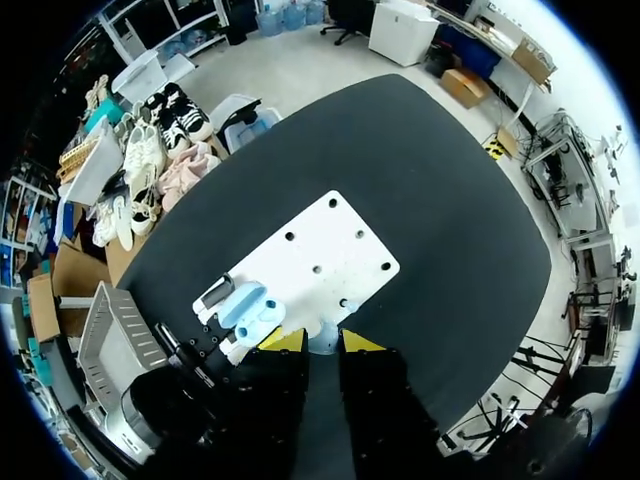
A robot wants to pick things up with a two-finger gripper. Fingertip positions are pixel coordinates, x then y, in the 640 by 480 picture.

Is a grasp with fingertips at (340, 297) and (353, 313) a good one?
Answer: Yes

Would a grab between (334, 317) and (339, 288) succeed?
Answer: No

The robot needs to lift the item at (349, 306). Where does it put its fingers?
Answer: [[342, 315], [353, 293]]

